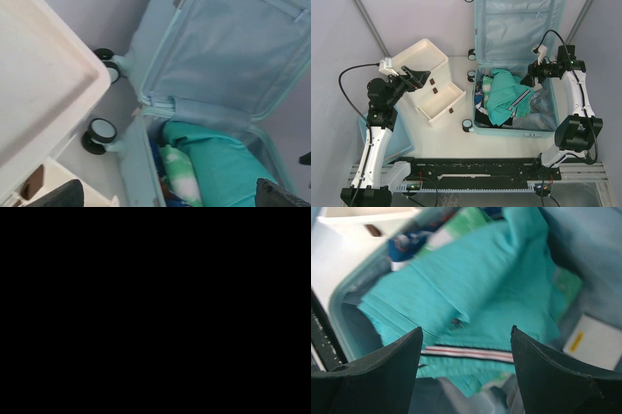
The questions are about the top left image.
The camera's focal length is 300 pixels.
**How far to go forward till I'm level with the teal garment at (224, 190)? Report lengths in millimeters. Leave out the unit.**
185

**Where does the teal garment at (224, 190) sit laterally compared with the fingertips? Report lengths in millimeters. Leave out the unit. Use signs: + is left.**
-89

